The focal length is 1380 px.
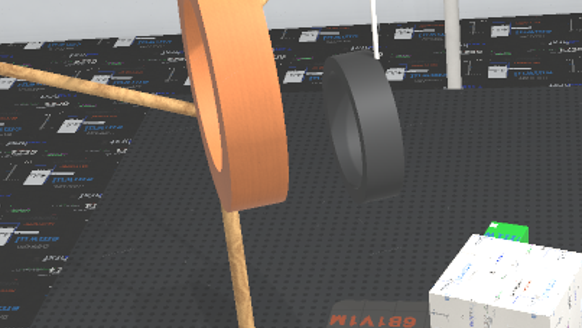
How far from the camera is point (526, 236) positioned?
1028 millimetres

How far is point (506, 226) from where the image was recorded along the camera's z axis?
103.2cm

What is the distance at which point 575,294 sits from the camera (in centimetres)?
75.9

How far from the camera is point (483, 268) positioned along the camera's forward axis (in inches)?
30.23

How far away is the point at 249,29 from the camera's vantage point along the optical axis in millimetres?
542
